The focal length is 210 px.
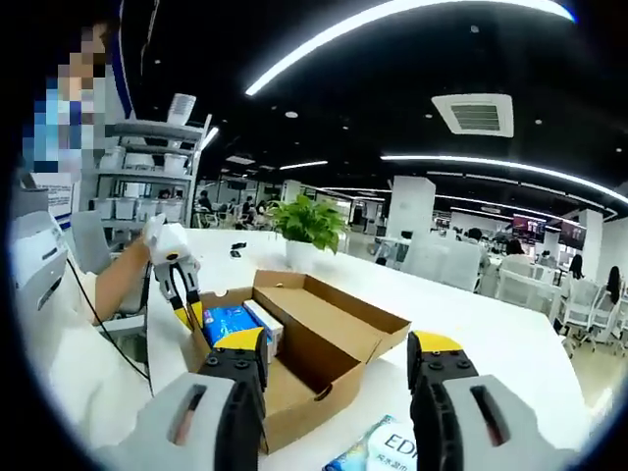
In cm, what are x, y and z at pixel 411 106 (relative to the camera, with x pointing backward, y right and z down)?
(-219.8, 109.5, -178.4)

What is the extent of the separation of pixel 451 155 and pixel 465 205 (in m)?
2.076

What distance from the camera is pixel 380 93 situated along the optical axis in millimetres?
2122

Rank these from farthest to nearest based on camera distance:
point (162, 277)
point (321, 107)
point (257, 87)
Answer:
1. point (321, 107)
2. point (257, 87)
3. point (162, 277)

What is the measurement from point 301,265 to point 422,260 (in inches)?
28.59

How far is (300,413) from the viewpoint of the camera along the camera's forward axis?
154mm

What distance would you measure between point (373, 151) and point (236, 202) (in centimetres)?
381.0

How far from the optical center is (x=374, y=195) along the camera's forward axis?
5.300m

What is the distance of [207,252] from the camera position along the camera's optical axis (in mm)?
939

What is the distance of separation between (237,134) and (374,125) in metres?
3.101

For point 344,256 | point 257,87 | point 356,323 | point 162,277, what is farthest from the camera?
point 257,87

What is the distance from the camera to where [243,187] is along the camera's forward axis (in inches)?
209.31

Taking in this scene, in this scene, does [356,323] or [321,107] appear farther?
[321,107]

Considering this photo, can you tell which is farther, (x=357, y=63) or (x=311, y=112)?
(x=311, y=112)

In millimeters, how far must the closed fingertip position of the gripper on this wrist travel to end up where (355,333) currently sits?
239

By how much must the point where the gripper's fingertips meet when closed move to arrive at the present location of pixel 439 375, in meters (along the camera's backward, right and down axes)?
(0.068, 0.031, -0.002)

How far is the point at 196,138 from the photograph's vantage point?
1.974 m

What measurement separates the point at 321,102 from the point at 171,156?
2232 mm

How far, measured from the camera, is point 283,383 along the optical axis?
26.6 centimetres

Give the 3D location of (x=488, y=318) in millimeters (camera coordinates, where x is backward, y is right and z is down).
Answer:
(-565, 593, 295)

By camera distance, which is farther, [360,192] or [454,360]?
[360,192]

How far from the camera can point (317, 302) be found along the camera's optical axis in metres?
0.455

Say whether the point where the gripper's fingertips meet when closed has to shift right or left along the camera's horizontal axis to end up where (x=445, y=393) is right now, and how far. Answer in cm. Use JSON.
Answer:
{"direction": "right", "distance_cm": 2.8}

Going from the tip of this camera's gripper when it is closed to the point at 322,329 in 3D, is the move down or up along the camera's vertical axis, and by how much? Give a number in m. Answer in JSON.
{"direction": "down", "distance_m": 0.092}

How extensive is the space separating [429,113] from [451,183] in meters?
3.156

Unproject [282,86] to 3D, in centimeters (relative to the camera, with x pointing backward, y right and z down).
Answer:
(-227.0, -66.9, -214.6)

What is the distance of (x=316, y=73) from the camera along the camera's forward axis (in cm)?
192.0
